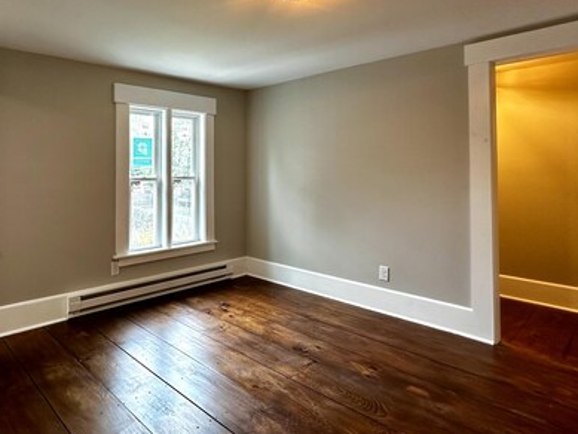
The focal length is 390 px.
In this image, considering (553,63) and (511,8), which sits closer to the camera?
(511,8)

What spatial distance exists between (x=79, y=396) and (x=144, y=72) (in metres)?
2.78

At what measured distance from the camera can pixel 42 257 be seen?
3023mm

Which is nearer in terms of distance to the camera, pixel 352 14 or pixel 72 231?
pixel 352 14

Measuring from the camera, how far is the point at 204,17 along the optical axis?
7.63 feet

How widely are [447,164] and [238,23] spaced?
6.59ft

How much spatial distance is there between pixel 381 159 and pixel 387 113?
0.42 meters

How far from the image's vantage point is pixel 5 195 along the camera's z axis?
2748 millimetres

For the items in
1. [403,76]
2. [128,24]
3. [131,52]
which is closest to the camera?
[128,24]

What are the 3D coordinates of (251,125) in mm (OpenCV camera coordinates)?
(-474, -1126, 4660)

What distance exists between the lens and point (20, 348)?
8.68ft

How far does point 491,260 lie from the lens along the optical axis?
3251mm

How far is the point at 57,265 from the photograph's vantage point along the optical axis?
123 inches

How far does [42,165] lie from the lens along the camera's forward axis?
2.95 meters

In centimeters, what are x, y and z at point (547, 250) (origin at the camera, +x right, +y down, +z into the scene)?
(239, 26, 435)

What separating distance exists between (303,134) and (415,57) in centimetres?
129

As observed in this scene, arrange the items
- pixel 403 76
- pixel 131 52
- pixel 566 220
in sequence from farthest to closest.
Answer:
pixel 566 220
pixel 403 76
pixel 131 52

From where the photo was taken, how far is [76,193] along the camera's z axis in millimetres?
3195

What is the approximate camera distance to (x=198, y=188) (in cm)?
432

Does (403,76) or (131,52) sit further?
(403,76)

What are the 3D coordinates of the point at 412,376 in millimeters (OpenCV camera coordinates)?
(711, 951, 2738)

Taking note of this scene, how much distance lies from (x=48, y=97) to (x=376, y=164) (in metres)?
2.97

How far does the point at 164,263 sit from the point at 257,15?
2.62m
